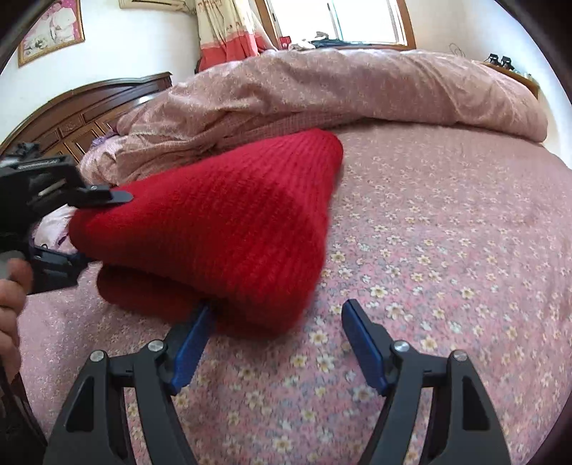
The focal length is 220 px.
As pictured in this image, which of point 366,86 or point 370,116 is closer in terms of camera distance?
point 366,86

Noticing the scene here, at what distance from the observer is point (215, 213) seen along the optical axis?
98mm

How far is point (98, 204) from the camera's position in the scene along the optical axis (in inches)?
5.21

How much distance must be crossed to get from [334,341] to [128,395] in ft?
0.515

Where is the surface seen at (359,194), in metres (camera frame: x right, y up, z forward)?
(0.085, 0.051, 0.209)

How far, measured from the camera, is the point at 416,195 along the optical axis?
0.188 m

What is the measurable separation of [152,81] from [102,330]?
77.48 inches

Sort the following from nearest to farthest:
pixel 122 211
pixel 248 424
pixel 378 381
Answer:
1. pixel 378 381
2. pixel 248 424
3. pixel 122 211

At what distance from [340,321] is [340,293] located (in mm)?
19

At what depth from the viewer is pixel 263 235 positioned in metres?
0.099

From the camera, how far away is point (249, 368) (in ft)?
0.393

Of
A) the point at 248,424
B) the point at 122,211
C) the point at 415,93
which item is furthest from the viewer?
the point at 415,93

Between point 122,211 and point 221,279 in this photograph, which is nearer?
point 221,279

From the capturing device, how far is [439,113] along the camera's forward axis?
0.289 m

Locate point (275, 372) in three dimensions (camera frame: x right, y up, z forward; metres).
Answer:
(-0.001, -0.076, 0.115)

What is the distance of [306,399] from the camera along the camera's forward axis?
0.325ft

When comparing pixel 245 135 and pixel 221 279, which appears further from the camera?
pixel 245 135

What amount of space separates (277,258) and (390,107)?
403mm

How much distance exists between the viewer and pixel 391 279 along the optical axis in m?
0.133

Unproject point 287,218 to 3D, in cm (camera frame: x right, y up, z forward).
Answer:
(0.5, 1.2, 10.0)

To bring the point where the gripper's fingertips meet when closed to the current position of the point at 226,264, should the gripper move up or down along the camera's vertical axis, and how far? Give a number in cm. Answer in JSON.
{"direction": "up", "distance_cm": 2.8}

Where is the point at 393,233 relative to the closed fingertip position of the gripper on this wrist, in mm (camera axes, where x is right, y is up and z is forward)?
(94, 45, 32)

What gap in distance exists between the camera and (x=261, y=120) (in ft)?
1.195

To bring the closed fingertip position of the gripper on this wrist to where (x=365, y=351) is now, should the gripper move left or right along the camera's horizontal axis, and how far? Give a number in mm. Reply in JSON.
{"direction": "right", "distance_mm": 37}

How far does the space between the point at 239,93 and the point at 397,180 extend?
12.45 inches

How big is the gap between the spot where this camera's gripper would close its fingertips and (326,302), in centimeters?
3.4

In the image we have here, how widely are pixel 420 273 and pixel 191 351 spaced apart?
14.7cm
